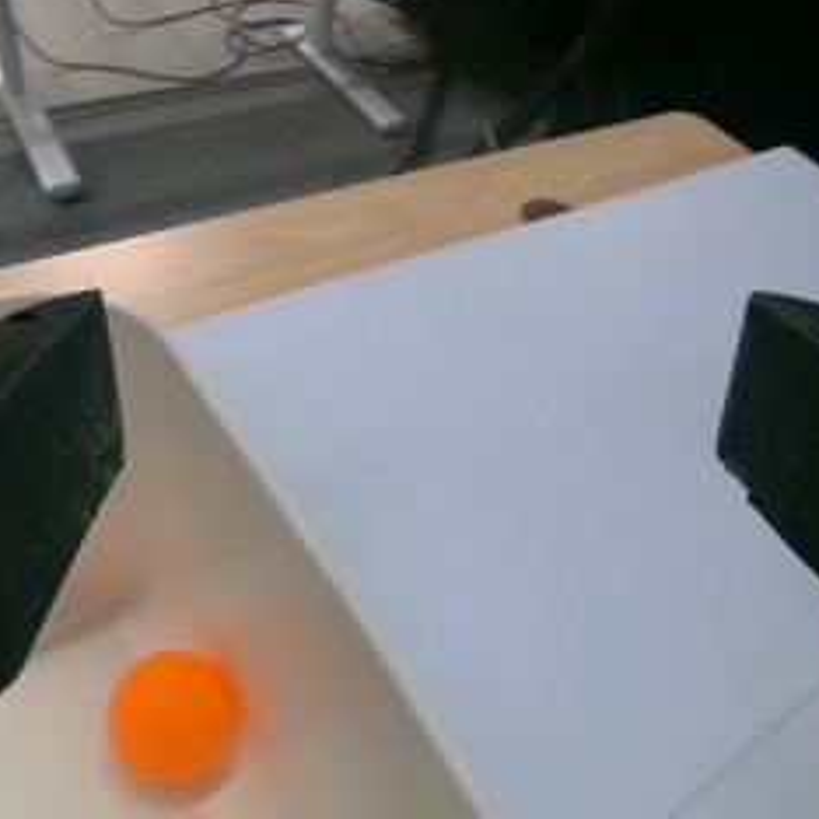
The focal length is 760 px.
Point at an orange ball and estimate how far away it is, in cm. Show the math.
Position in the image: (176, 715)
Endpoints: (106, 721), (243, 721)
Size in pixels = 243 - 106 = 137 px
Real size ≈ 4.5 cm
Depth = focal length · real size / size in pixels = 760 · 4.5 / 137 = 25.0 cm
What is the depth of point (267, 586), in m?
0.184
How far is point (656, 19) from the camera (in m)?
1.525
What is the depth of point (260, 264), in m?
0.468
